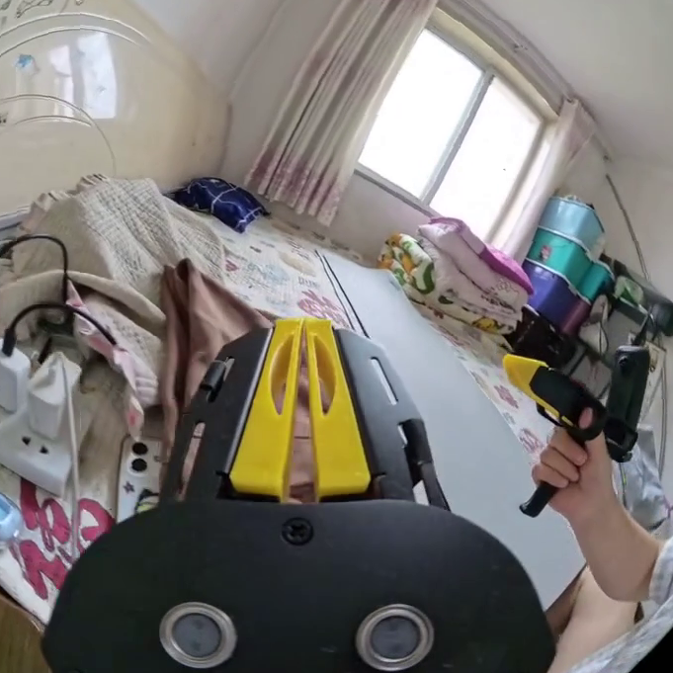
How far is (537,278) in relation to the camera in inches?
98.03

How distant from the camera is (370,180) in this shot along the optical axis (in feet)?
7.448

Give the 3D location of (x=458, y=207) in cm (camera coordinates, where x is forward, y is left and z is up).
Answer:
(282.9, -143.4, 144.5)

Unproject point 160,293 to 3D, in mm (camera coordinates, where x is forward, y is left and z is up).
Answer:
(464, 340, 81)

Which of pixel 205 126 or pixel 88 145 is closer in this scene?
pixel 88 145

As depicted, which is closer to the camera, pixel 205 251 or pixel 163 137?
pixel 205 251

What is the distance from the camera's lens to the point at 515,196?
107.28 inches

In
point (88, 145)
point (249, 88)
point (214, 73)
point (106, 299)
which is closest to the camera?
point (106, 299)

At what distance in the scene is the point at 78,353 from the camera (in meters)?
0.308

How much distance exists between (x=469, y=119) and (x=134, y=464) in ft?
11.976

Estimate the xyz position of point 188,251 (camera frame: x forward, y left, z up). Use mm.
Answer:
(619, 376, 214)

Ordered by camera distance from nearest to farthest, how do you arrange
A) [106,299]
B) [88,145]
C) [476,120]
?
[106,299]
[88,145]
[476,120]

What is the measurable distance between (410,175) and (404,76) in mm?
1066

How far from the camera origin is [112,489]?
25.1cm

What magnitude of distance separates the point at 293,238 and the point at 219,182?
2.215ft

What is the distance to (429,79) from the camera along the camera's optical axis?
201.3 centimetres

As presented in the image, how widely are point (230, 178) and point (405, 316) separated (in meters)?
1.843

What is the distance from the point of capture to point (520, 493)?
628mm

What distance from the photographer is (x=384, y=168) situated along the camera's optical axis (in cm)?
247.5

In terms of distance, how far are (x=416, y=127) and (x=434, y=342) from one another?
235.5cm

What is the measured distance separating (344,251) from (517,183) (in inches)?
93.35

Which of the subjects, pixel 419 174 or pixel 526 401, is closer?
pixel 526 401

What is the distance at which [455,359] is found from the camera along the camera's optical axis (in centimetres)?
129.4
